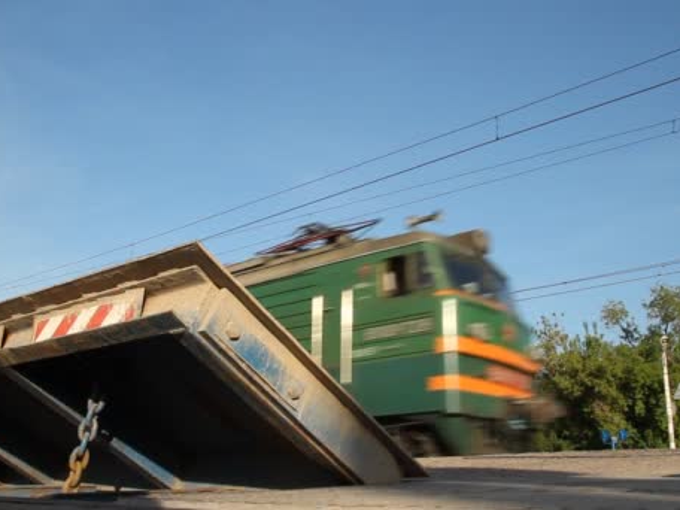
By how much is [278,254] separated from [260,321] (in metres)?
7.77

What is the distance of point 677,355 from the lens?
43.7 m

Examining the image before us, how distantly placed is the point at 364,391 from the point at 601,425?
35.4 m

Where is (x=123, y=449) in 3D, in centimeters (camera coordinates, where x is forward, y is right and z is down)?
(411, -130, 116)

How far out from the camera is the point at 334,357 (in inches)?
377

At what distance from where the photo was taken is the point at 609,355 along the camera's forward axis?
41384mm

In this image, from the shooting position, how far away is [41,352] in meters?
3.60

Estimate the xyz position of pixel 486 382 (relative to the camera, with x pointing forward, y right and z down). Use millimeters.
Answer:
(9102, 1910, 1662)

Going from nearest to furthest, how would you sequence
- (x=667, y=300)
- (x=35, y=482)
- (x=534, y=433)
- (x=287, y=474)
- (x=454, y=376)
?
(x=287, y=474) → (x=35, y=482) → (x=454, y=376) → (x=534, y=433) → (x=667, y=300)

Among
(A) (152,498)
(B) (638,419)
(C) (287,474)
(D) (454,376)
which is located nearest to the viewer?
(A) (152,498)

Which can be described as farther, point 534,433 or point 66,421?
point 534,433

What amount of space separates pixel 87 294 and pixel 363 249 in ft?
20.7

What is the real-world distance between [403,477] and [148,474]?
5.11 ft

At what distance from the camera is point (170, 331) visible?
3085mm

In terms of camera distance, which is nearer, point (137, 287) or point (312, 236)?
point (137, 287)

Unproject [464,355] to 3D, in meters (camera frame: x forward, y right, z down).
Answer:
(8.79, 1.56, 1.27)

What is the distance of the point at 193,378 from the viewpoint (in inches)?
144

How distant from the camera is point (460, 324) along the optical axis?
29.2 ft

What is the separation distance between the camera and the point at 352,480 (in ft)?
12.5

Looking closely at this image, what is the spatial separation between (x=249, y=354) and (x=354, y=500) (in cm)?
84

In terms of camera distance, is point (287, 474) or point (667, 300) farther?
point (667, 300)

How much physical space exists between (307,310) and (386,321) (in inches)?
51.9

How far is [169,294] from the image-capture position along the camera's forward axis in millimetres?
3304
